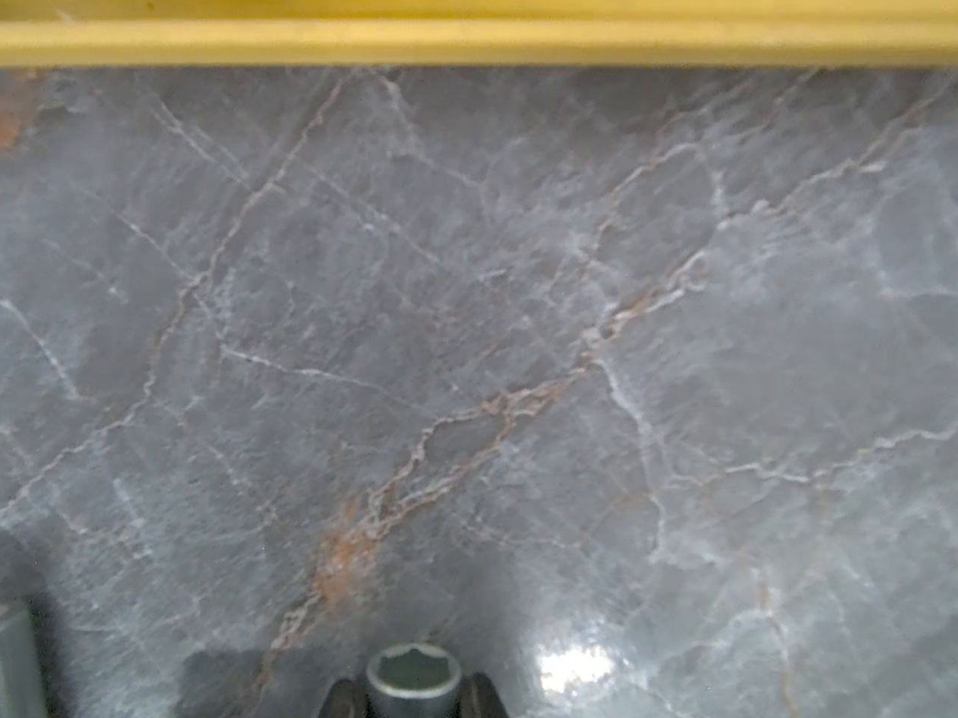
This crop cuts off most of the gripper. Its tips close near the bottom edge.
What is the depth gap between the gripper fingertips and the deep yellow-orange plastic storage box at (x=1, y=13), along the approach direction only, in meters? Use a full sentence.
To be level with the deep yellow-orange plastic storage box at (x=1, y=13), the gripper must still advance 0.042 m.
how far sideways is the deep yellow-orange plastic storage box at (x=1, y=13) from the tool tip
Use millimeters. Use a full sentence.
With respect to the gripper tips, the lateral displacement of the deep yellow-orange plastic storage box at (x=1, y=13) is 71 mm to the left.
